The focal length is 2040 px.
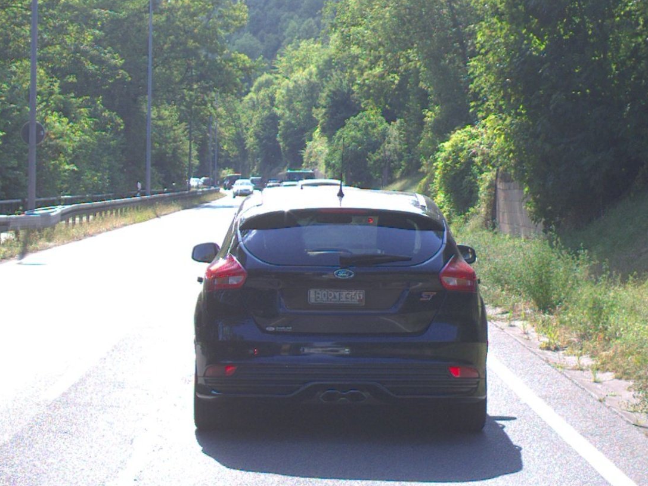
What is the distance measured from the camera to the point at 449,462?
11.2m

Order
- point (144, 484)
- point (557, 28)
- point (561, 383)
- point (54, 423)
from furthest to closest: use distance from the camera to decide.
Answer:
point (557, 28)
point (561, 383)
point (54, 423)
point (144, 484)

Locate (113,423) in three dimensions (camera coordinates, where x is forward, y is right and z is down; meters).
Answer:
(12.76, -1.31, 1.12)

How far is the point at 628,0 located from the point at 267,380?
22031 mm

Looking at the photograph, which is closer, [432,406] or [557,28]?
[432,406]

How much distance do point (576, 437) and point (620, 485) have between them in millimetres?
1949

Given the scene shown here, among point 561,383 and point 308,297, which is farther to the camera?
point 561,383

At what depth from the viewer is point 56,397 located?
1423cm

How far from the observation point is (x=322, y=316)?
11587 millimetres

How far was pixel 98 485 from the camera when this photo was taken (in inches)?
399

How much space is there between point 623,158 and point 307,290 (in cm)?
2244

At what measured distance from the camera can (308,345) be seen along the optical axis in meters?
11.5

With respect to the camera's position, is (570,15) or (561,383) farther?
(570,15)

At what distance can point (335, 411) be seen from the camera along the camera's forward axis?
12041 millimetres

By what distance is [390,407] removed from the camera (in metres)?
11.9

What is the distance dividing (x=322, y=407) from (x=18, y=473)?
6.71 feet

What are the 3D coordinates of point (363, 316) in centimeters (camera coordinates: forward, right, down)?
(1160, 22, 41)

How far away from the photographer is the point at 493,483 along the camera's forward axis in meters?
10.4

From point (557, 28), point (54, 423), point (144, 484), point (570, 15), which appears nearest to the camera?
point (144, 484)

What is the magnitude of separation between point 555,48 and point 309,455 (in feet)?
84.2

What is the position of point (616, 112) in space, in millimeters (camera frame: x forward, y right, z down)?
(33537, 4803, -2131)

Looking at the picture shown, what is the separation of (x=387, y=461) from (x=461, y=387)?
2.12 feet

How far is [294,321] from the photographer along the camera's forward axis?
11.6 metres
